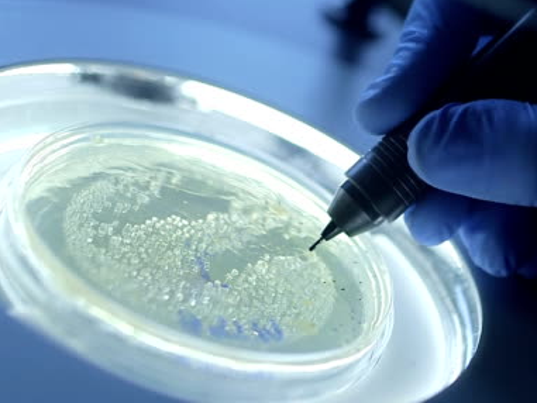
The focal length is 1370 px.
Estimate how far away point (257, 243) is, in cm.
31.7
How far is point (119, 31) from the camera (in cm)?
37.4
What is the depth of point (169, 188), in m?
0.326
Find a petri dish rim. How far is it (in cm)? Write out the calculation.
Pixel: (138, 320)
Endpoints: (0, 202), (364, 354)
Size in the image = √((364 − 0)² + (354 − 202)²) = 394 px
Physical size ≈ 8.0 cm
Depth = focal length × physical size ÷ size in the image = 1370 × 8.0 ÷ 394 = 27.8 cm
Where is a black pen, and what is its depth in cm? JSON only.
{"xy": [465, 83], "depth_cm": 33.2}
